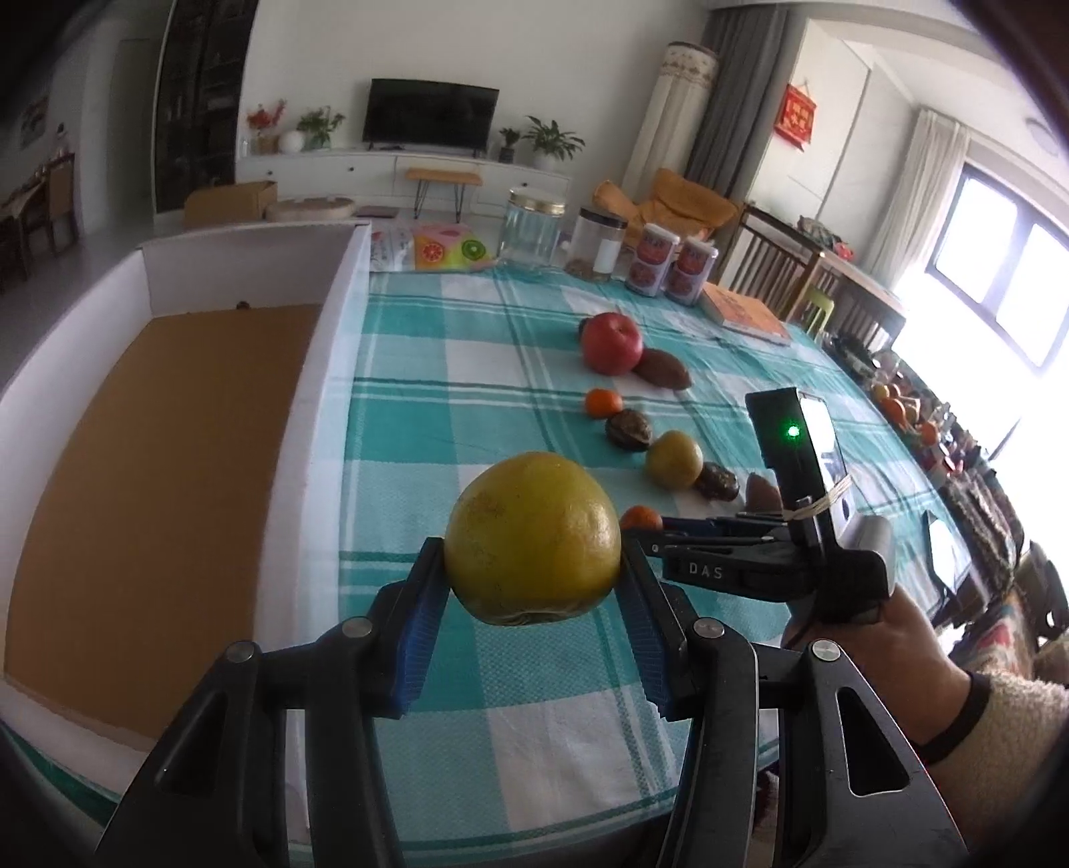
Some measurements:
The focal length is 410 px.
(1) From the yellow citrus fruit near (532, 535), how far is the small brown fruit near (629, 429) (millimeters)? A rough figure will do.
Solution: 264
(2) From the book near (736, 312), how far is the box near (235, 203) (millimeters)? A rough figure will do.
Solution: 2710
(3) The yellow citrus fruit near (532, 535) or the small orange near (602, 402), farther from camera?
Solution: small orange
(4) Planning a pinch grasp on the small brown fruit near (629, 429): how wide is it (millimeters)? A rough figure will do.
Solution: 41
(5) The box near (235, 203) — depth (millimeters)? A rough figure will do.
Solution: 1722
